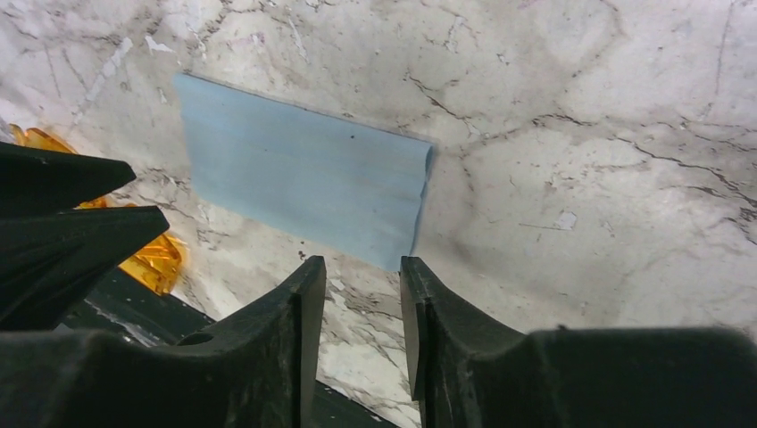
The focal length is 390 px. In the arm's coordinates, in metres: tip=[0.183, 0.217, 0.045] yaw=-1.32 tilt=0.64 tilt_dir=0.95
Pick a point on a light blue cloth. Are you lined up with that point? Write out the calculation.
Light blue cloth: at (321, 176)
Going straight down, the gripper lands at: (398, 229)
Gap right in the picture ≈ -0.039 m
Gap up in the picture ≈ 0.021 m
Picture right, in the arm's axes = (cos(yaw), sin(yaw)) = (cos(-1.32), sin(-1.32)) = (0.248, -0.969)
Picture up, in the arm's axes = (-sin(yaw), cos(yaw)) = (0.969, 0.248)
Move = gap right * picture right + gap up * picture up = -0.039 * (0.248, -0.969) + 0.021 * (0.969, 0.248) = (0.011, 0.043) m
Target = tip + move = (0.183, 0.217) + (0.011, 0.043) = (0.194, 0.260) m
Distance to move = sqrt(0.011^2 + 0.043^2) = 0.044 m
Lined up (within 0.02 m)? 0.044 >= 0.02, so no
